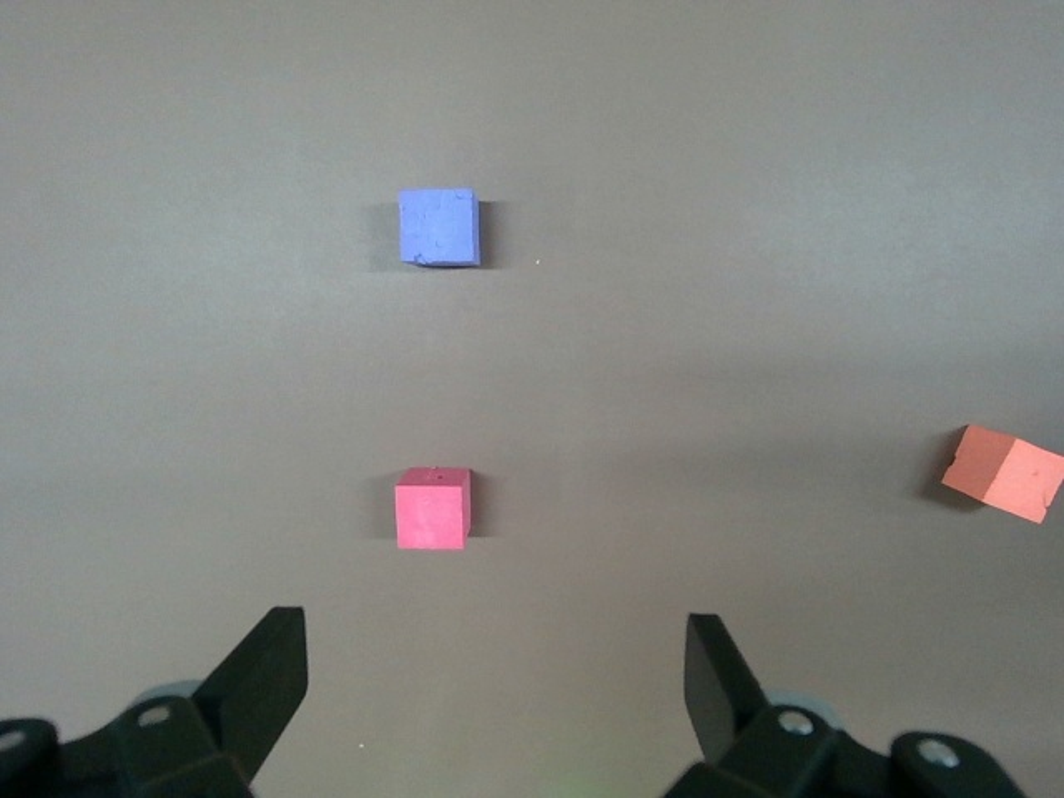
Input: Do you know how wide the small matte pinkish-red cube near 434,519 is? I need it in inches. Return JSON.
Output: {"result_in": 2.6}
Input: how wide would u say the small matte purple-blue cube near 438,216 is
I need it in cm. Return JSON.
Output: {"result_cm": 6.3}
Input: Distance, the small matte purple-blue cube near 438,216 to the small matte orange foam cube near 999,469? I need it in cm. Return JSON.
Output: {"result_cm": 53.6}
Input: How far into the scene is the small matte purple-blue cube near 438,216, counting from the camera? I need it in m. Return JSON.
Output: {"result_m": 0.529}
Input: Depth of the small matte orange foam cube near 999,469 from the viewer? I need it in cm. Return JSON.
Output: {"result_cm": 56.5}
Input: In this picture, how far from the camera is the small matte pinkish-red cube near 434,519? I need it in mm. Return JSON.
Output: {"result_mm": 574}
